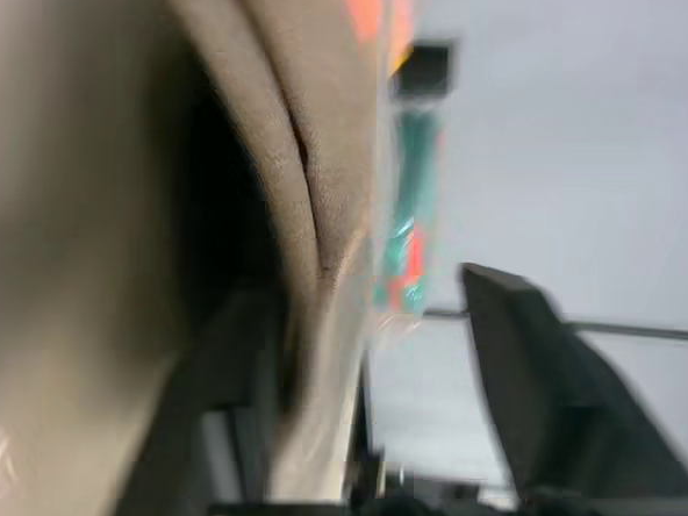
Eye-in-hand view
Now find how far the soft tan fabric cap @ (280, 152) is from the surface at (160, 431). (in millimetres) 50
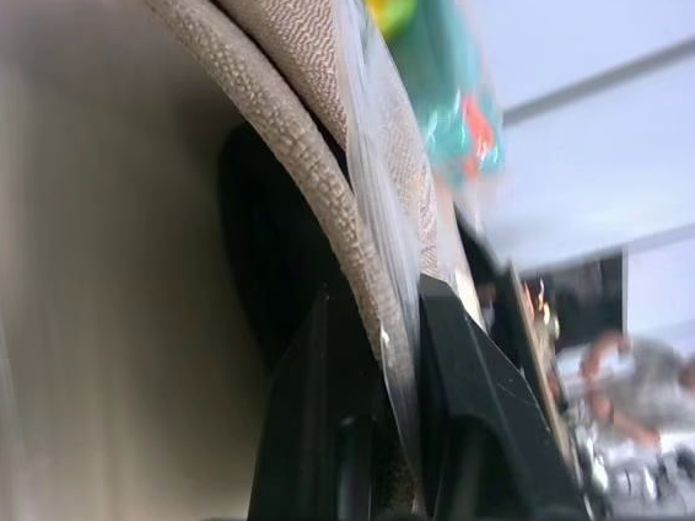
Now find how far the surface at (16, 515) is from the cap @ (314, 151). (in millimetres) 84
